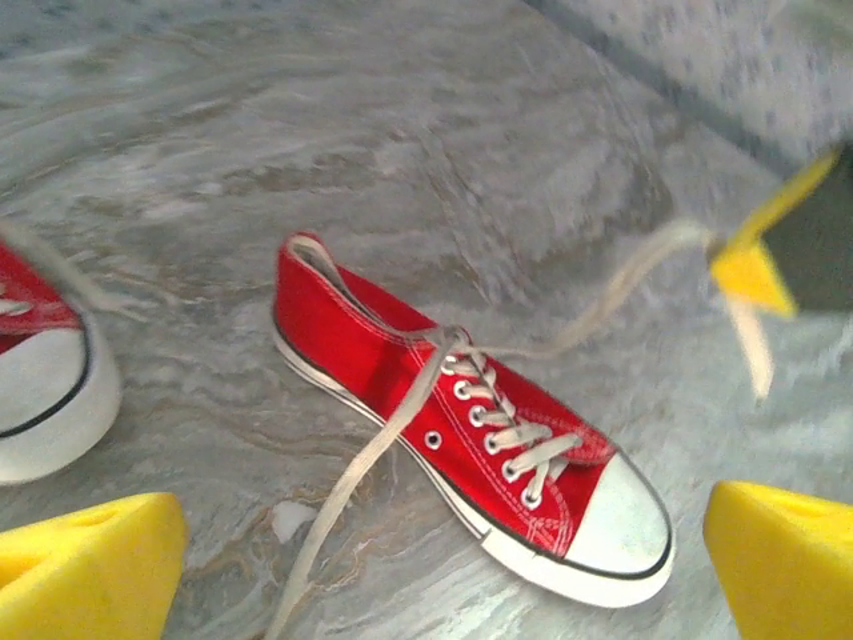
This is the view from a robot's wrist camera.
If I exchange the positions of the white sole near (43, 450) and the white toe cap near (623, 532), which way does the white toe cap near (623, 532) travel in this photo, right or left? left
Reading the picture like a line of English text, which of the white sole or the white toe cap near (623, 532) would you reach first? the white sole
